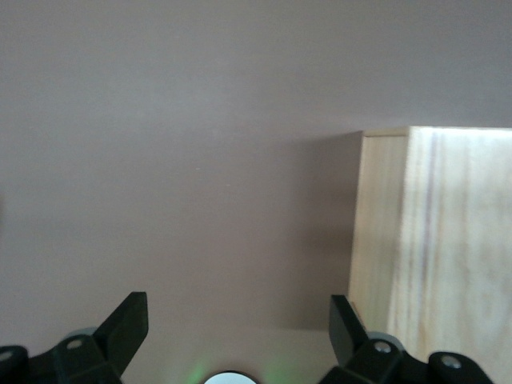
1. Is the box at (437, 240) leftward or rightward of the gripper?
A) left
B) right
B
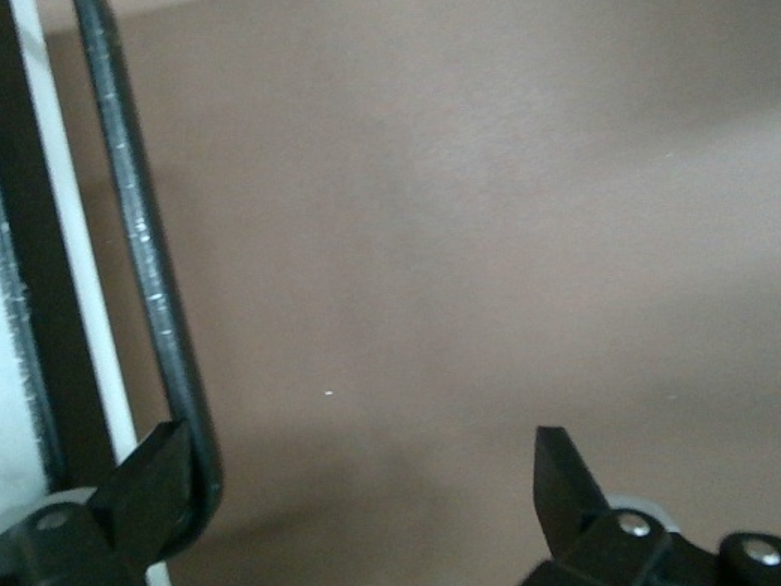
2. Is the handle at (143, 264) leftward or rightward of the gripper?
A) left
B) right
A
